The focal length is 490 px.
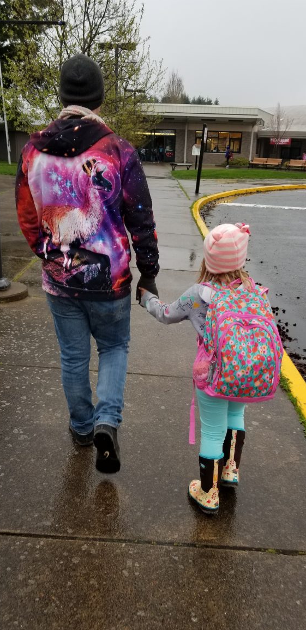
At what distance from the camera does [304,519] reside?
2.42 meters

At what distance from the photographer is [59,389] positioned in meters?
3.51

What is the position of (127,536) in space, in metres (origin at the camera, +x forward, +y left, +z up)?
(2.25, 0.11, -1.01)

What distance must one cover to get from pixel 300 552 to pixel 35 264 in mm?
5392

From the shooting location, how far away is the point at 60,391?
3494 millimetres

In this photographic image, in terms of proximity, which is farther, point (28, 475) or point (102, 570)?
point (28, 475)

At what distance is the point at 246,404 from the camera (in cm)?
346

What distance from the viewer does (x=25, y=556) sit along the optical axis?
211cm

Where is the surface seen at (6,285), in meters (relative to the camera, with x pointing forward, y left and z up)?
(5.33, 1.58, 0.32)

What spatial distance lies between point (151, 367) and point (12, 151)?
3551cm

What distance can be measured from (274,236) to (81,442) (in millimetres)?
8620

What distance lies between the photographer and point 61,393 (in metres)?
3.46

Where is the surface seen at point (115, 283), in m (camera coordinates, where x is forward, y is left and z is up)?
(2.44, 0.19, 0.16)

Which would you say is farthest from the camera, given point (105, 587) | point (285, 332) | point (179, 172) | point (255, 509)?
point (179, 172)

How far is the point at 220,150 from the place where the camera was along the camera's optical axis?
44.4 m

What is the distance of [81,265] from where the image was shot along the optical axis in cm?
239

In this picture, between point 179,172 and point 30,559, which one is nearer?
point 30,559

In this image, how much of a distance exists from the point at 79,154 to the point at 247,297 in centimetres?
101

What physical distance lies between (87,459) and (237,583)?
1.09 meters

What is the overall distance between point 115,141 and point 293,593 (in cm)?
212

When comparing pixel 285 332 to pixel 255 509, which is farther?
pixel 285 332

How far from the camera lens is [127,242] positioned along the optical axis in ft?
8.28

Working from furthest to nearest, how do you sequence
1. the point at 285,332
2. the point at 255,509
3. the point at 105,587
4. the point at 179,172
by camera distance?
the point at 179,172 → the point at 285,332 → the point at 255,509 → the point at 105,587
